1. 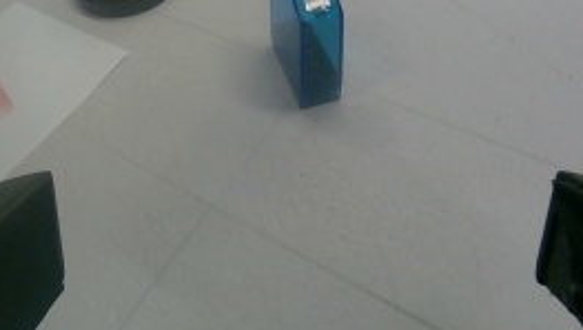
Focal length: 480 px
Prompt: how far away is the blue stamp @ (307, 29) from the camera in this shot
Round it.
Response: Around 0.21 meters.

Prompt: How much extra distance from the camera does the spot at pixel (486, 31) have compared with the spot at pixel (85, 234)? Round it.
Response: Approximately 0.06 meters.

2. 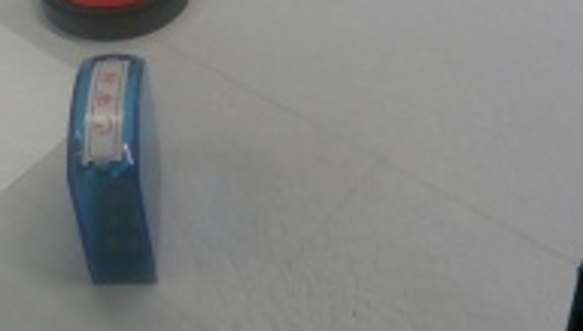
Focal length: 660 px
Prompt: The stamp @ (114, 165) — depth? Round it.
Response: Depth: 0.17 meters.

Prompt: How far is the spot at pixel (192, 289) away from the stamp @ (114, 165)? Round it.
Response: I'd say 0.06 meters.

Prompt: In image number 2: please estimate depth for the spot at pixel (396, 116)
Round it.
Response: 0.26 meters from the camera.

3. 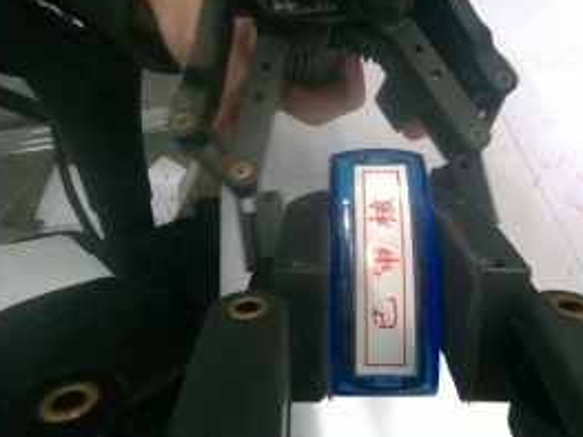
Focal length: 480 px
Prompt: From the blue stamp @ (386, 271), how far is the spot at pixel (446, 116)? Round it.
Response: Close to 0.08 meters.

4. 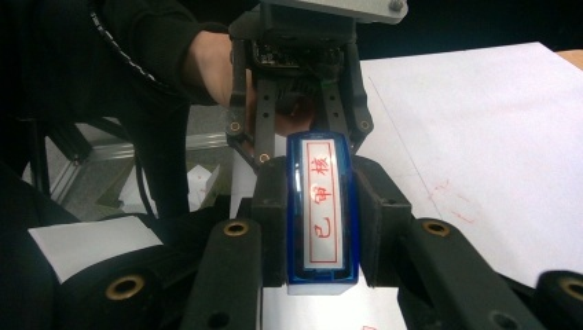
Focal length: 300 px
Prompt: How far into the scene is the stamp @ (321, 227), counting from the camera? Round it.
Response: It's about 0.09 meters away.

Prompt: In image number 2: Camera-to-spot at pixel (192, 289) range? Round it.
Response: Its depth is about 0.21 meters.

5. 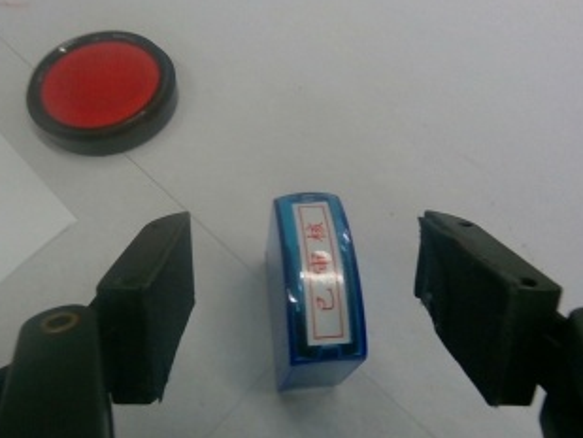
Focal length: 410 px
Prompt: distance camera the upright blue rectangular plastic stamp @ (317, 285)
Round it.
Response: The depth is 0.11 meters.

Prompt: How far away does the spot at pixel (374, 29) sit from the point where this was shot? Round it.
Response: Roughly 0.23 meters from the viewpoint.

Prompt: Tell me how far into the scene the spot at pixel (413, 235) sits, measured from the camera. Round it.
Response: Approximately 0.18 meters.

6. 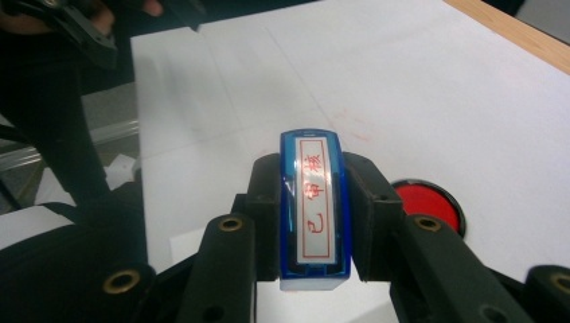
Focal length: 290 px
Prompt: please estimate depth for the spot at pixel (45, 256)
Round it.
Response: Its depth is about 0.23 meters.

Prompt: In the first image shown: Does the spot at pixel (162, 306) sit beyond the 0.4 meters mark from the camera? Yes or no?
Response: no

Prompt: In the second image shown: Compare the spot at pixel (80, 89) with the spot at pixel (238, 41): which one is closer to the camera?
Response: the spot at pixel (80, 89)

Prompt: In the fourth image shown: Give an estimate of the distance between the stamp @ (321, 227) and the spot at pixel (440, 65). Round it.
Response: Somewhere around 0.47 meters.

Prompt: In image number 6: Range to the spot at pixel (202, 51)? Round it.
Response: I'd say 0.41 meters.

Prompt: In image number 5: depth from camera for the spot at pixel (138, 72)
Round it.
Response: Looks like 0.19 meters.

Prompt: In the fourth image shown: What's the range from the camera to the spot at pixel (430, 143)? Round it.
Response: Around 0.35 meters.

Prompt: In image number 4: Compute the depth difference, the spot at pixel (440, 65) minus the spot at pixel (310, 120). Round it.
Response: Depth difference is 0.26 meters.

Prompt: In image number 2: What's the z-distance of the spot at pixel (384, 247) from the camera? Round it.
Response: About 0.22 meters from the camera.

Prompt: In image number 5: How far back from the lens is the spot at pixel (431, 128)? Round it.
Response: Maybe 0.20 meters.

